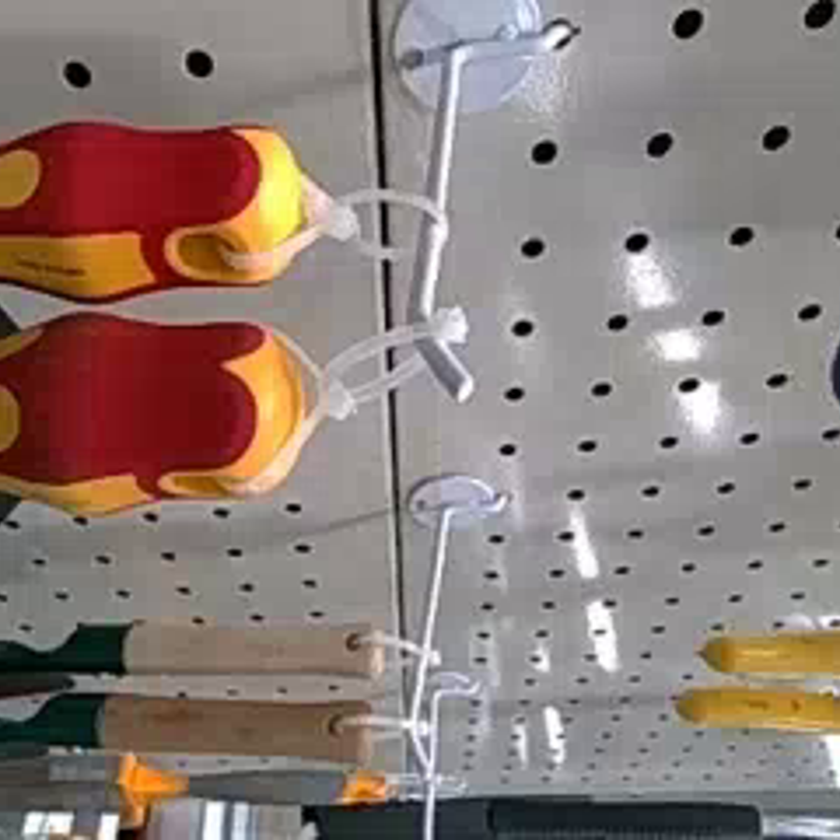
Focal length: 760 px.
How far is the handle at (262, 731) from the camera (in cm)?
24.6
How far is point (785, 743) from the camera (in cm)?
50.4
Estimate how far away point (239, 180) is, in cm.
11.9
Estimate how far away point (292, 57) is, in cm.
17.4
